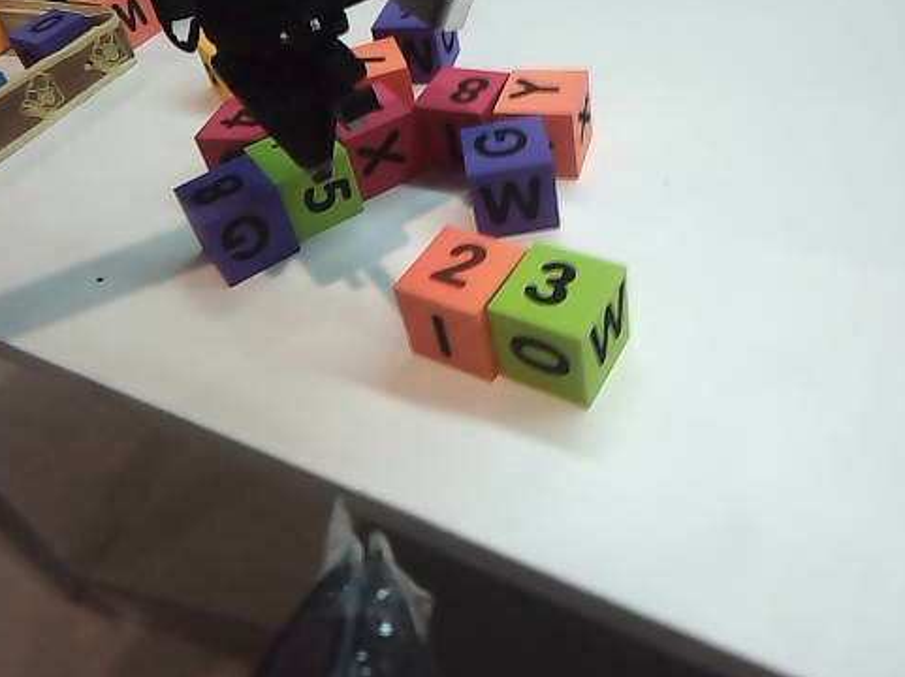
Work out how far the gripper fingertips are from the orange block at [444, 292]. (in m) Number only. 0.319
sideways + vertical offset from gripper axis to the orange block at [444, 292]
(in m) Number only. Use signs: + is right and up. [0.005, -0.161]
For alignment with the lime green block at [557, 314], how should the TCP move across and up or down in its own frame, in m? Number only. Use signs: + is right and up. [0.057, -0.157]
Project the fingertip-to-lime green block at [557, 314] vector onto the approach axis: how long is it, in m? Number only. 0.252
